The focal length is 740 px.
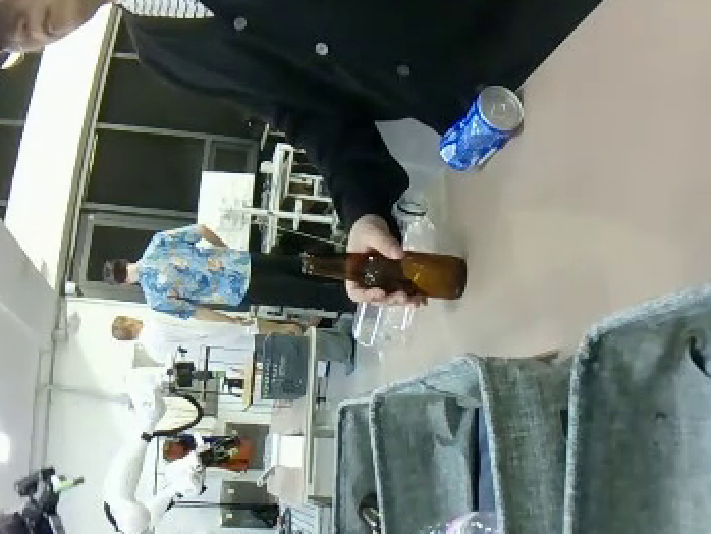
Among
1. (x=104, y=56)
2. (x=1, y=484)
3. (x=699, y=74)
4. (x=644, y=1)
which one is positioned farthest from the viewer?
(x=104, y=56)

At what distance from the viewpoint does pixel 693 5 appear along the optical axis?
46.6cm

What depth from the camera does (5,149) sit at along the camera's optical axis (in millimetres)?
5400

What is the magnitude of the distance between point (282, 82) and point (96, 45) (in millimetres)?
5393

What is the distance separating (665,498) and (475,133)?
0.458 meters

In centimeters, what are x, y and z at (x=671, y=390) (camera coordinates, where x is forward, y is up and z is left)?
(42.1, -7.4, -19.6)

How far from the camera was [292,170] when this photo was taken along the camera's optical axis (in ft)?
18.046

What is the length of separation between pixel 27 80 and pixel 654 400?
604.3cm

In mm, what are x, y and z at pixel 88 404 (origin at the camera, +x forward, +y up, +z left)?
(5491, -1043, 2131)

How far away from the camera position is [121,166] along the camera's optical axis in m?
5.670

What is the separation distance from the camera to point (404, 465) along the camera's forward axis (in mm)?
755

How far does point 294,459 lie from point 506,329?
1.767 metres

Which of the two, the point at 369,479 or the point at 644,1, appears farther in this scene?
the point at 369,479

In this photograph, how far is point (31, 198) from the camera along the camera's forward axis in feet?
17.918

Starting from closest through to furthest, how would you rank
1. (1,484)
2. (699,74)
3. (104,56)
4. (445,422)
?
1. (699,74)
2. (445,422)
3. (1,484)
4. (104,56)

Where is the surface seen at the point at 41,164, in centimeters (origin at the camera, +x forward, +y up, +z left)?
(550.4, 87.1, 251.1)

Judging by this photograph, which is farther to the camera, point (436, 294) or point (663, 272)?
point (436, 294)

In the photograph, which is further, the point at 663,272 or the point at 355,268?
the point at 355,268

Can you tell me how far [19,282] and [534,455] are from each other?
5.203 metres

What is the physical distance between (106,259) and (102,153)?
0.856 meters

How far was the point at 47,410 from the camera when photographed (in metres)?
5.461

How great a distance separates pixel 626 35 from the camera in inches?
21.90

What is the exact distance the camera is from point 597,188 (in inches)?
22.97
